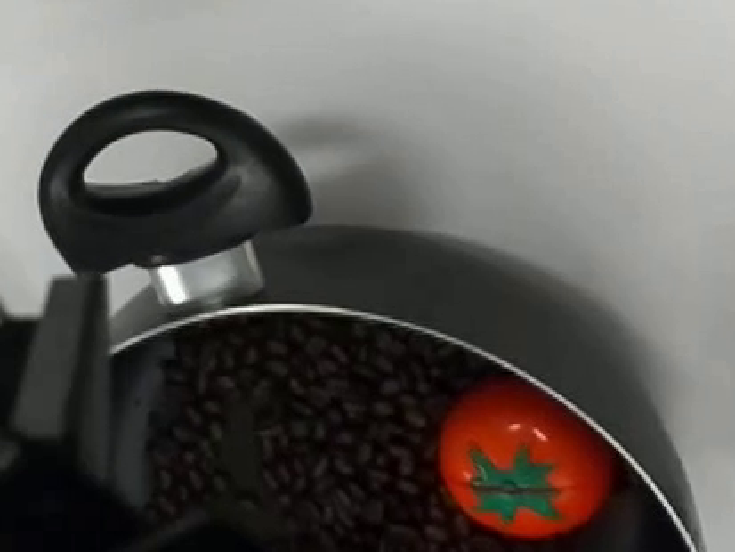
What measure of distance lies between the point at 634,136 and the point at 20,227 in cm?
24.5

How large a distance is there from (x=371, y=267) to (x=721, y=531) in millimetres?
193

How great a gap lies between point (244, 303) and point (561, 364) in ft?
0.336

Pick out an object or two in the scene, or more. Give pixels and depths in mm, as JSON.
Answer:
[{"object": "pot", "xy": [516, 317], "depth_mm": 436}, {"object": "red tomato", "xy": [525, 460], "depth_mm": 475}]

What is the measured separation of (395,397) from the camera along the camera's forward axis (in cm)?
52.2

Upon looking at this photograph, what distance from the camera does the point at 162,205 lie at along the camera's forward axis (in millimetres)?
388

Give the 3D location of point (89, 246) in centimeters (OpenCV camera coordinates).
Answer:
(-8.7, -0.9, 40.3)

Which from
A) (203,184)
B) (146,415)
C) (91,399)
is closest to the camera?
(91,399)

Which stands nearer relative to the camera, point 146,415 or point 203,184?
point 203,184

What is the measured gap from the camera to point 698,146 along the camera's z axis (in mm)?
474

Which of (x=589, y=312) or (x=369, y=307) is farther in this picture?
(x=589, y=312)

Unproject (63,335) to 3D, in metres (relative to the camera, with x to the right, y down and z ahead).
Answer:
(-0.032, 0.006, 0.137)

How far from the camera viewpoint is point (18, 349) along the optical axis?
0.461 ft

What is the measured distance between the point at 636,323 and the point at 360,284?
132 mm

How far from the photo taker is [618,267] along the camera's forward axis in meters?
0.497

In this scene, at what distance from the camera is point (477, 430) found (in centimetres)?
48.2

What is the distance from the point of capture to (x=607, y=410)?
0.426 meters

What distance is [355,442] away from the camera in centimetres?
53.2
